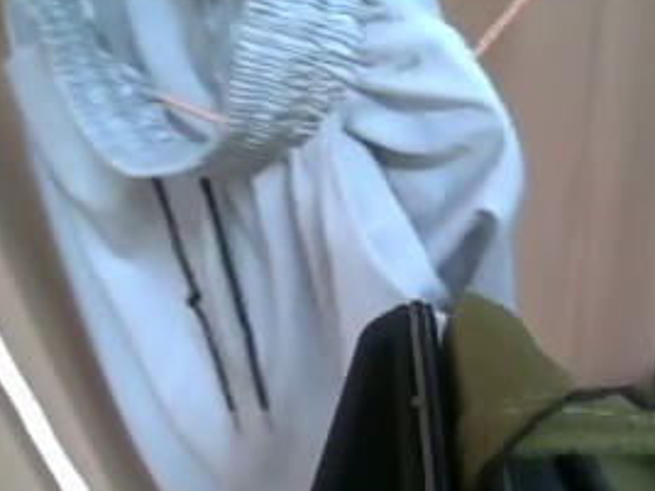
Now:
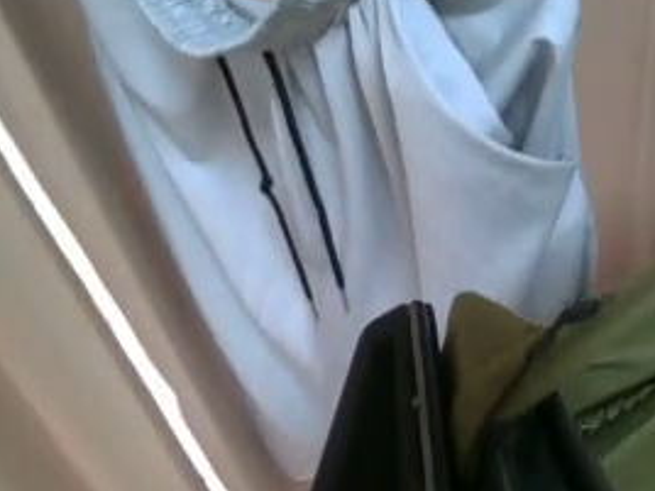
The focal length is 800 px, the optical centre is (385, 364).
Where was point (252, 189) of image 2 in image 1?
[180, 300]
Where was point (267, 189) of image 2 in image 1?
[194, 303]
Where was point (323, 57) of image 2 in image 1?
[261, 187]
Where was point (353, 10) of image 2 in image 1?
[294, 152]
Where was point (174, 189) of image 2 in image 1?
[99, 282]
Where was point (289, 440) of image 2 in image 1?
out of view
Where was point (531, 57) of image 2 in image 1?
[472, 226]
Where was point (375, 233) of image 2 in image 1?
[303, 360]
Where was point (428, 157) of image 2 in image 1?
[362, 309]
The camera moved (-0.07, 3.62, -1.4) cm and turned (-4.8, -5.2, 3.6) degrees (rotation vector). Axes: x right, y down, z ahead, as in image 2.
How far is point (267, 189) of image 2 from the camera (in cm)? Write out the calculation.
Match in image 1: (194, 303)
Lens distortion: small
Corrected for the turn = (194, 303) rotated by (4.8, 5.2, -3.6) degrees = (262, 246)
Parallax in y = 246 − 189 = 57 px
Pixels from centre = 246 − 364 = -118 px
Depth = (focal length × move down − pixels from centre × move ahead) ÷ parallax = (800 × 3.62 − (-118) × (-1.4)) ÷ 57 = (2896 − 165.2) ÷ 57 = 2730.8 ÷ 57 = 47.9 cm
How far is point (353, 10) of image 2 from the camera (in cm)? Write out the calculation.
Match in image 1: (294, 152)
Lens distortion: small
Corrected for the turn = (294, 152) rotated by (4.8, 5.2, -3.6) degrees = (350, 84)
Parallax in y = 84 − 10 = 74 px
Pixels from centre = 84 − 364 = -280 px
Depth = (focal length × move down − pixels from centre × move ahead) ÷ parallax = (800 × 3.62 − (-280) × (-1.4)) ÷ 74 = (2896 − 392) ÷ 74 = 2504 ÷ 74 = 33.8 cm
